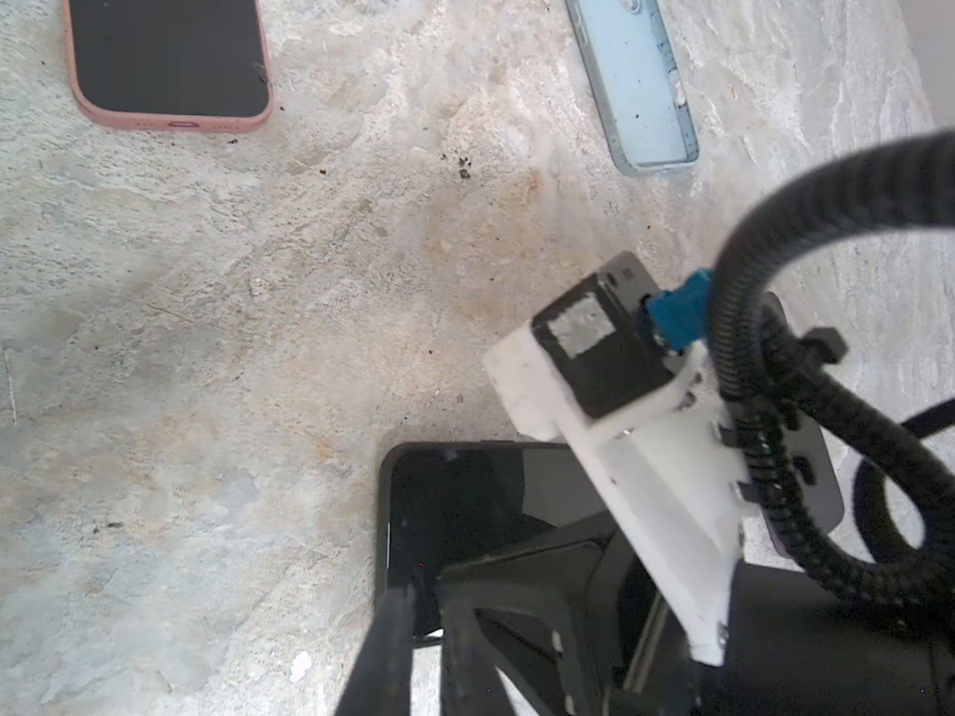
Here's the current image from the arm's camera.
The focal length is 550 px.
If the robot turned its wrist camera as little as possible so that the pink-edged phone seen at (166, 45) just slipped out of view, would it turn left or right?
right
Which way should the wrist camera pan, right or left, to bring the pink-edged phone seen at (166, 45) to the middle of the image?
left
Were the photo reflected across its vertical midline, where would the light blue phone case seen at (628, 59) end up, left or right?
left
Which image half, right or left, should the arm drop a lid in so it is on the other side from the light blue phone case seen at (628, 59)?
left
